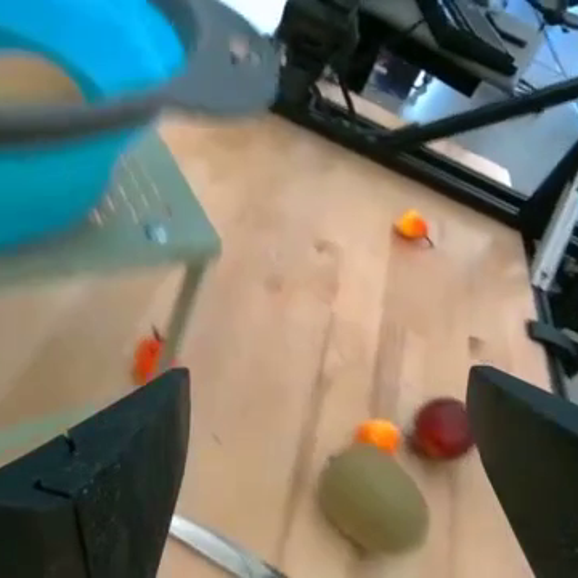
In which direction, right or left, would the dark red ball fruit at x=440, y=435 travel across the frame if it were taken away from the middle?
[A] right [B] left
[A]
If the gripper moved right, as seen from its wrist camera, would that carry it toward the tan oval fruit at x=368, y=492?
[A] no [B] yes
[B]
